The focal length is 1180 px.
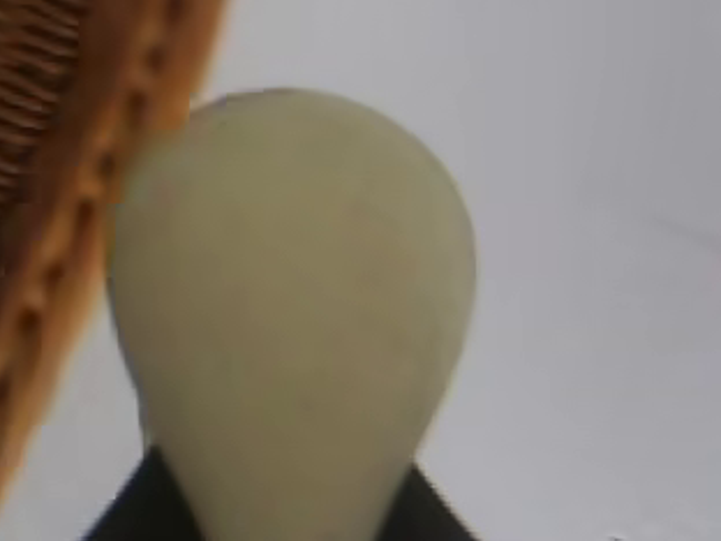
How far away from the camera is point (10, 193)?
290 millimetres

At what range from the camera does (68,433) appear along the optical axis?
0.30 m

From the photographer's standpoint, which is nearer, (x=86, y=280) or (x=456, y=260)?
(x=86, y=280)

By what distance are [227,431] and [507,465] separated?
221 mm

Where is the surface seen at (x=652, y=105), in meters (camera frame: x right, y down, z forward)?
(0.074, -0.042, 0.306)

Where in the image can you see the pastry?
[292, 283]

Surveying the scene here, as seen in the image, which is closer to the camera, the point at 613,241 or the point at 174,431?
the point at 174,431

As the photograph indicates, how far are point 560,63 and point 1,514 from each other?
0.18 metres

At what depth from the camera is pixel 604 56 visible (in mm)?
303

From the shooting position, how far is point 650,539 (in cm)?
32.0

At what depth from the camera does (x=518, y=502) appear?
31.5 centimetres

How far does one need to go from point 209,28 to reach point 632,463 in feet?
0.56

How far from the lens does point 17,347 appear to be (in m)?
0.22

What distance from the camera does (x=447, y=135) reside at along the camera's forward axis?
0.30 meters

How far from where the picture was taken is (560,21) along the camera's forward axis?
0.30 metres

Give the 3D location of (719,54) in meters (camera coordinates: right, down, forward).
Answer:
(0.091, -0.055, 0.306)

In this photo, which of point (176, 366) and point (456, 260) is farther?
point (456, 260)

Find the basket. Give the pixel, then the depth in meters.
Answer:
[130, 54], 0.215 meters

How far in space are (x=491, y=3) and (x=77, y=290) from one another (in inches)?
5.43
